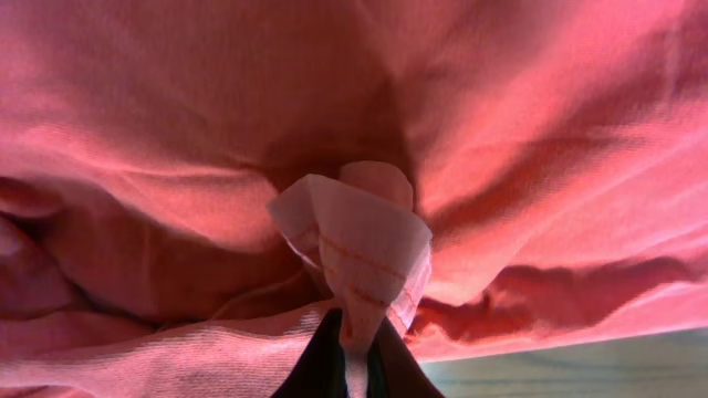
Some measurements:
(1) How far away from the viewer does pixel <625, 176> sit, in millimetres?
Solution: 120 mm
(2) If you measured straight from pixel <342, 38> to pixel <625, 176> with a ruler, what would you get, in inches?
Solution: 4.1 in
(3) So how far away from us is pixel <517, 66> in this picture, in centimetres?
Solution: 10.4 cm
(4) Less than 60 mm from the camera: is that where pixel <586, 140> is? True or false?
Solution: false
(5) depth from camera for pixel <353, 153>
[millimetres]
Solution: 118 mm
